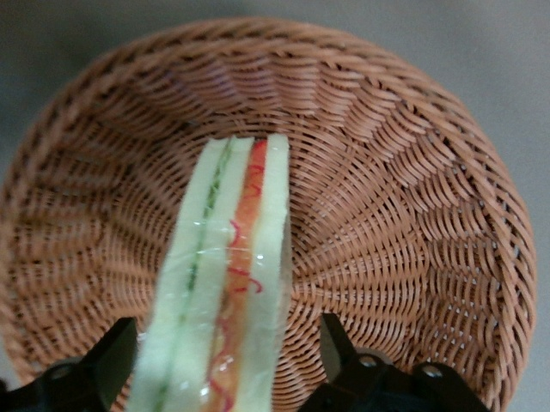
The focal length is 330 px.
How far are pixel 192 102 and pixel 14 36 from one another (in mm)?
123

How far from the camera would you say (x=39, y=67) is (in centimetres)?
20.6

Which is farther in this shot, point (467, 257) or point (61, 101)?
point (467, 257)

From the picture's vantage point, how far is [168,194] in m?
0.21

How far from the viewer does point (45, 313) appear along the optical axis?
20.2cm

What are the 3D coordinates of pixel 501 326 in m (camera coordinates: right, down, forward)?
(0.121, 0.063, 0.178)

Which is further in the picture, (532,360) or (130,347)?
(532,360)

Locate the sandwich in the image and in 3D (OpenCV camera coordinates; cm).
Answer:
[225,293], at (-2.1, 3.4, 13.7)

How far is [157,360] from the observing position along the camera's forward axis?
4.97 inches

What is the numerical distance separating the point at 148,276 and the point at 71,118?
0.11 metres

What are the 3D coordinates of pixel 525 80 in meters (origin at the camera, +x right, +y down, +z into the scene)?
(0.145, -0.076, 0.194)

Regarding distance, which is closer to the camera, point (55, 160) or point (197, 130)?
point (55, 160)

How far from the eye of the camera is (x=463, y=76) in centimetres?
19.5

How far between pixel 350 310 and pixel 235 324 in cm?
10.9

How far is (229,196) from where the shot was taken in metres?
0.16

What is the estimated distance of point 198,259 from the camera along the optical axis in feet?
0.47

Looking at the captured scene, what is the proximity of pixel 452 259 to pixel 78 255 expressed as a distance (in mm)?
233

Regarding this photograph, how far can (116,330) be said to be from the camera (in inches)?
5.42
